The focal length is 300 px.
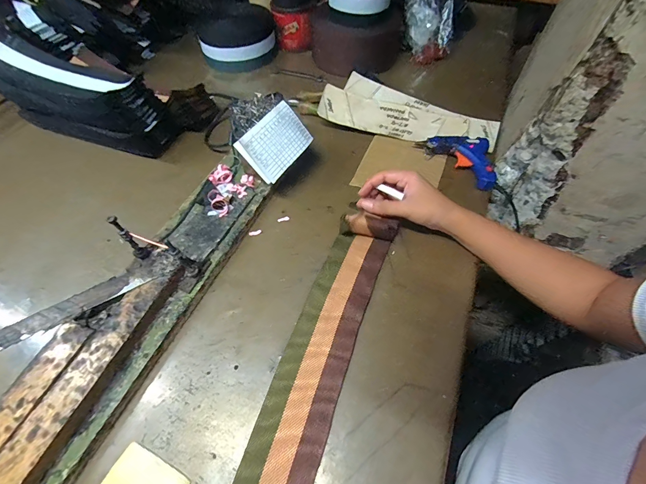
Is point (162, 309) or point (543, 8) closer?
point (162, 309)

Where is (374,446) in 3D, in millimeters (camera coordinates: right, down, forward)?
(52, 208, 309)

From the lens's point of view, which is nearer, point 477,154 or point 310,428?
point 310,428

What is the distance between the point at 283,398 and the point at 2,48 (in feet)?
2.366

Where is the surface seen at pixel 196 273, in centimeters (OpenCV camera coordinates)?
(-16.0, 4.0, 38.8)

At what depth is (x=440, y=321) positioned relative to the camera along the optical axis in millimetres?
379

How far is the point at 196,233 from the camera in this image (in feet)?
1.419

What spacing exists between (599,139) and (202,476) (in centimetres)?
54.7

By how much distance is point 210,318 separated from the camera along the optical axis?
0.385 metres

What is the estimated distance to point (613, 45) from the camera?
27.6cm

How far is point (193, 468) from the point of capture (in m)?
0.301

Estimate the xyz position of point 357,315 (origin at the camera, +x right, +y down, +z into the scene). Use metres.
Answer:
(0.043, 0.091, 0.379)

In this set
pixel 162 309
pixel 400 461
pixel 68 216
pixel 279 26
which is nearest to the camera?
pixel 400 461

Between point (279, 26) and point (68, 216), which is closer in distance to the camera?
point (68, 216)

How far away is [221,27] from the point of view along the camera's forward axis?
79.2cm

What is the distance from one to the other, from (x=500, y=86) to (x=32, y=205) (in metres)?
0.905

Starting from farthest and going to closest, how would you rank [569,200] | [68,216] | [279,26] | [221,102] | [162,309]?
1. [279,26]
2. [221,102]
3. [68,216]
4. [569,200]
5. [162,309]

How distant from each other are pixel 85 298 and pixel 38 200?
29.8 centimetres

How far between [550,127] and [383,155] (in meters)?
0.243

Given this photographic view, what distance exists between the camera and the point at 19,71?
1.646ft

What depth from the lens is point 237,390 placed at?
33.9 cm

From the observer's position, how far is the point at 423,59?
2.289 feet

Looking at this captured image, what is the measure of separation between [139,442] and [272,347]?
0.521 ft
